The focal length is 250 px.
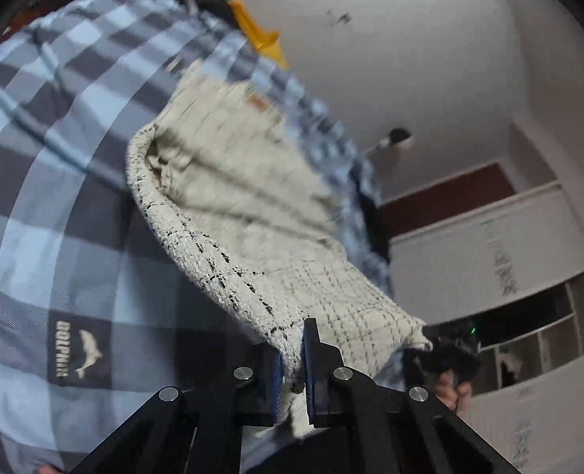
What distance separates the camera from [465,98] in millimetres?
1763

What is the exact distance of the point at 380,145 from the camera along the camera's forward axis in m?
2.273

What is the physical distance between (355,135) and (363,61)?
84.4cm

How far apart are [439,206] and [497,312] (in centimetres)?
146.6

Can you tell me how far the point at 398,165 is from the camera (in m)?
2.637

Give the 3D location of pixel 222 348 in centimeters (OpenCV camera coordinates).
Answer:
(-9.5, 15.0, 30.0)

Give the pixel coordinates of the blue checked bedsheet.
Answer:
(50, 183)

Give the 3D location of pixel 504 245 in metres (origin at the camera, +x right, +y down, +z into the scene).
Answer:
(1.803, 0.018, 1.503)

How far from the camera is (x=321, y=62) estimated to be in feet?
5.615

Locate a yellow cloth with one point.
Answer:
[259,32]

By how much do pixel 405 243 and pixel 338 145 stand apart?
4.799 feet

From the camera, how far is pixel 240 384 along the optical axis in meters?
0.068

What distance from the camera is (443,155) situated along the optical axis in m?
2.423

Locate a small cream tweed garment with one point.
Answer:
[242, 207]

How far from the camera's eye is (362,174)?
1.189 metres

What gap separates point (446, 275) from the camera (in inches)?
69.14

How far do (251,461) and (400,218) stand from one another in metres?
2.902

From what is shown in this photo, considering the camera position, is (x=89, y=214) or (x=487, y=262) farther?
(x=487, y=262)

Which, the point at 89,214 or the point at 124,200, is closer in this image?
the point at 89,214

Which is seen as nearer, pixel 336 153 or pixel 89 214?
pixel 89 214

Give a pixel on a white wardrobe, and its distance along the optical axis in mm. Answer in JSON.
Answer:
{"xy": [500, 238], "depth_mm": 1547}
